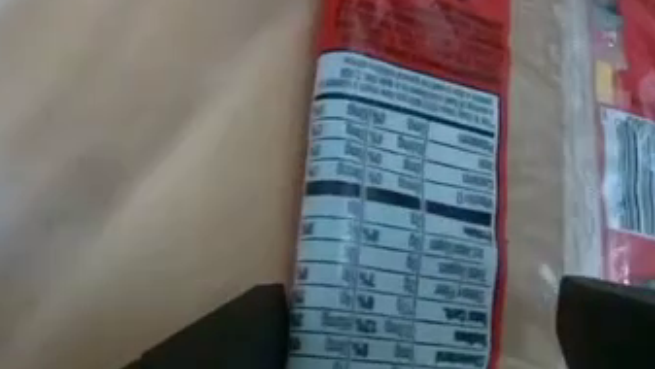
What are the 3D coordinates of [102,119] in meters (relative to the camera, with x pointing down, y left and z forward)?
(-0.010, 0.035, 0.099)

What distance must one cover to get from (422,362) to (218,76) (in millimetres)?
58

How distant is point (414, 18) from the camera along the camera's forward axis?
112mm

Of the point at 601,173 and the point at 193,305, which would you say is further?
the point at 601,173

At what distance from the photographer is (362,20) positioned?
0.355 feet

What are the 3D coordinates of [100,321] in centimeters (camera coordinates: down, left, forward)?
(2.0, 3.4, 9.4)

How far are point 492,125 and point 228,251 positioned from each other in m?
0.053

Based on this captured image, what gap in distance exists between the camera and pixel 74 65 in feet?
0.324

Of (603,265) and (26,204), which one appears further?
(603,265)

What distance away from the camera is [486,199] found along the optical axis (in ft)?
0.367

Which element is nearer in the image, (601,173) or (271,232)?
(271,232)

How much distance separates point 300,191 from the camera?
10.5 centimetres

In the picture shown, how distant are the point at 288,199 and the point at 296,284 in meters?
0.015

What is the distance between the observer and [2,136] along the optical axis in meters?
0.093

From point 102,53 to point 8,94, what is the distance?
0.015 m

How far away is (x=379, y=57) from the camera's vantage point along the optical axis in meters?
0.108

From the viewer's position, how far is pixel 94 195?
3.81 inches

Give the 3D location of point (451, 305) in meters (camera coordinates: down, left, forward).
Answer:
(0.021, -0.021, 0.105)

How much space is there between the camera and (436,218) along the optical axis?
0.107 meters

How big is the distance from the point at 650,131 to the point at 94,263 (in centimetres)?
11.4

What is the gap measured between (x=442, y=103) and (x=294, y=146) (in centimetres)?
2.8
